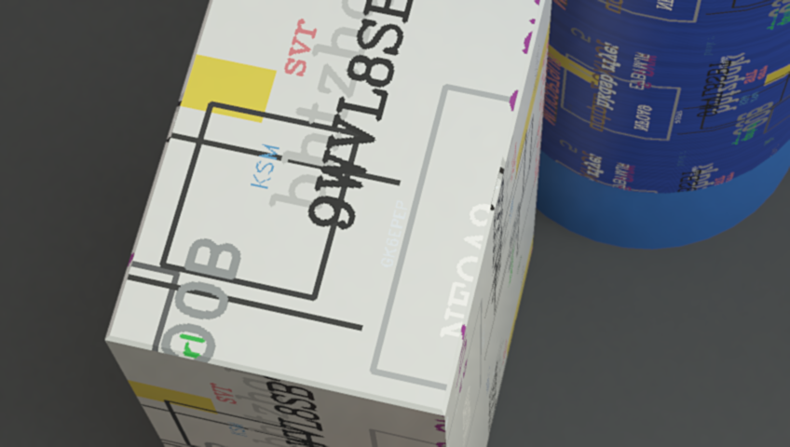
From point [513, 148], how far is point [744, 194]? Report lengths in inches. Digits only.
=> 5.8
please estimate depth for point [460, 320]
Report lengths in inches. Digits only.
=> 14.0
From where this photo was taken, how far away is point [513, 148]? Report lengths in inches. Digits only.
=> 15.0
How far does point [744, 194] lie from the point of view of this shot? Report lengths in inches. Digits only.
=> 20.1
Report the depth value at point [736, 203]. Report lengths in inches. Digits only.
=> 20.2
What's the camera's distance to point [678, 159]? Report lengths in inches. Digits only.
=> 18.6
